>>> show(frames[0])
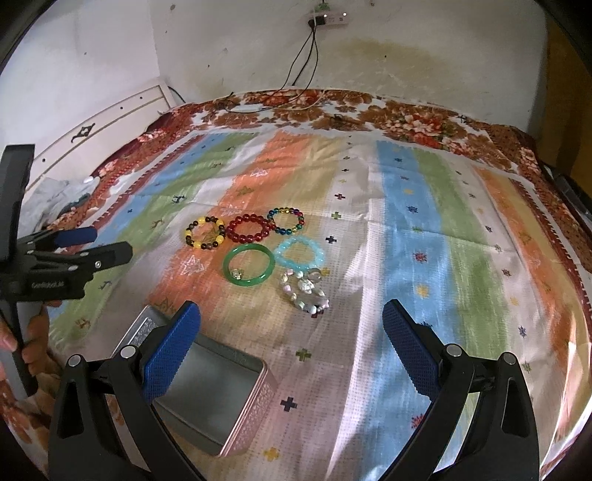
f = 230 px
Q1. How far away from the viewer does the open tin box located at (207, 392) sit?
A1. Approximately 189 millimeters.

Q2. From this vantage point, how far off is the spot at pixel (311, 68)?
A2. Approximately 817 millimeters.

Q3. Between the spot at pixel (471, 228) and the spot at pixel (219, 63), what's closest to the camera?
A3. The spot at pixel (471, 228).

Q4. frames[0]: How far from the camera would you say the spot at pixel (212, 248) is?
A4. Approximately 347 millimeters.

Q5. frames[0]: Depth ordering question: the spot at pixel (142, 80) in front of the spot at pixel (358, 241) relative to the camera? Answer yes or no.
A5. No.

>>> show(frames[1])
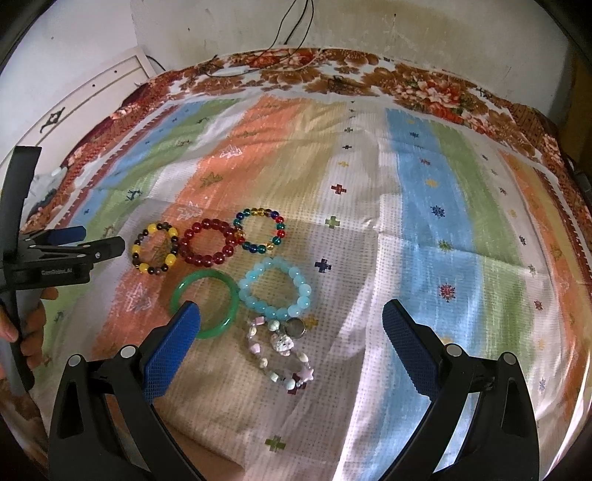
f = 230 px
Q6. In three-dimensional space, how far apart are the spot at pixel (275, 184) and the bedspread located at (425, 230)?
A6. Approximately 206 millimeters.

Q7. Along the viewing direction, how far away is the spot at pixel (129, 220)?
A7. Approximately 286 millimeters.

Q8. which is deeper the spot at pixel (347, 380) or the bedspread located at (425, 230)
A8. The bedspread located at (425, 230).

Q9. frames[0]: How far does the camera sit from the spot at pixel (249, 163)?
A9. Approximately 545 millimeters.

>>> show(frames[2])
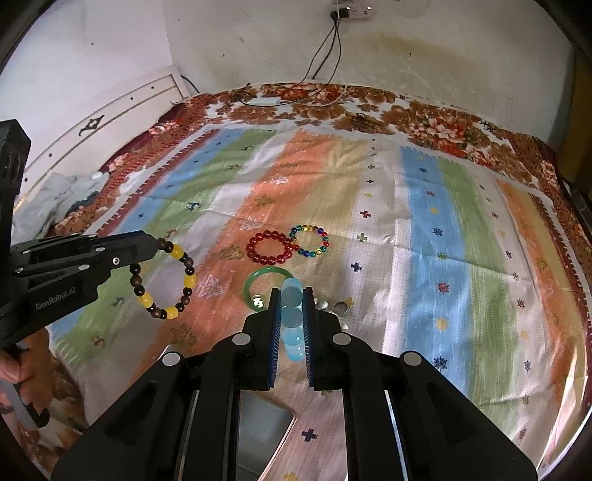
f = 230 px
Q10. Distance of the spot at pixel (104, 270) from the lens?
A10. Approximately 102 millimeters.

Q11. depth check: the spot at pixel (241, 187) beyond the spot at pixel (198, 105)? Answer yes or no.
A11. No.

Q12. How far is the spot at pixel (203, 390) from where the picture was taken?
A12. Approximately 50 millimeters.

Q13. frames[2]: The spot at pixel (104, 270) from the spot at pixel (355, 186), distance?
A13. Approximately 444 millimeters.

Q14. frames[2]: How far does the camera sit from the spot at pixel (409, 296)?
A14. Approximately 285 millimeters.

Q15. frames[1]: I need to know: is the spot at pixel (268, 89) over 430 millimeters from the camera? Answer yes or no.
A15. Yes.

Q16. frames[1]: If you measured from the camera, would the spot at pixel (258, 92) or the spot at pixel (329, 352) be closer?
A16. The spot at pixel (329, 352).

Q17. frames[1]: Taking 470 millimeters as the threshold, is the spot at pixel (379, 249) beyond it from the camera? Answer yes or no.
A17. No.

